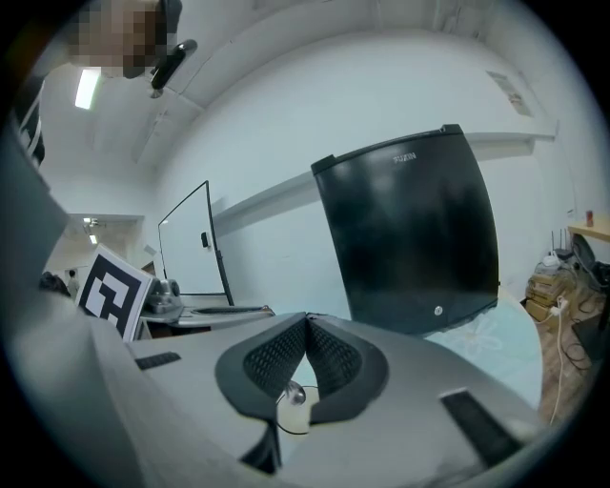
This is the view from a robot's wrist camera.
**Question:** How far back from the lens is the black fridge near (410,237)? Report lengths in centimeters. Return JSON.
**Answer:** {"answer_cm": 25.7}

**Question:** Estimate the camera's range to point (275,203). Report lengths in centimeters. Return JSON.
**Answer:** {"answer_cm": 109.3}

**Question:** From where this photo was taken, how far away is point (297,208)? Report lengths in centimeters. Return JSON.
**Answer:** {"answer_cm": 103.4}

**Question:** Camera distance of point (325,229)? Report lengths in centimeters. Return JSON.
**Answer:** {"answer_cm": 97.4}

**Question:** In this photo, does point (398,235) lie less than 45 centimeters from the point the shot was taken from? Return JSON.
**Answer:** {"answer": true}

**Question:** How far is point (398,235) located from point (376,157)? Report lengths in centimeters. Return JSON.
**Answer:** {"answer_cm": 17.3}

